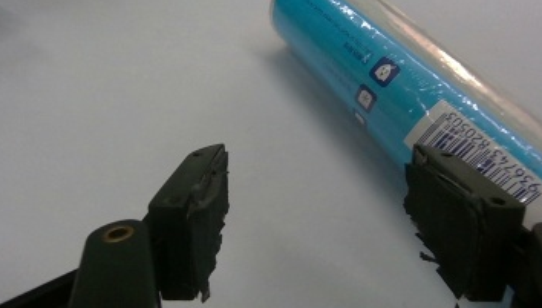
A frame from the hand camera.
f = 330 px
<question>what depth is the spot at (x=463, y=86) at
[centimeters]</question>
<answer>Depth: 14.2 cm.</answer>
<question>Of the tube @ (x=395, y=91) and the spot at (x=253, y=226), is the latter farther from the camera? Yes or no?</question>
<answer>yes</answer>
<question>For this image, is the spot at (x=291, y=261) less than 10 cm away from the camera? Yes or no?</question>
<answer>no</answer>
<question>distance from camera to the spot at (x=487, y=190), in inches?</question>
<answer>The spot at (x=487, y=190) sits about 2.8 in away.</answer>
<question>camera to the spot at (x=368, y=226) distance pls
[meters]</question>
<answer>0.174 m, roughly.</answer>
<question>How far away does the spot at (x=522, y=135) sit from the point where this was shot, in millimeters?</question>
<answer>Approximately 126 mm.</answer>
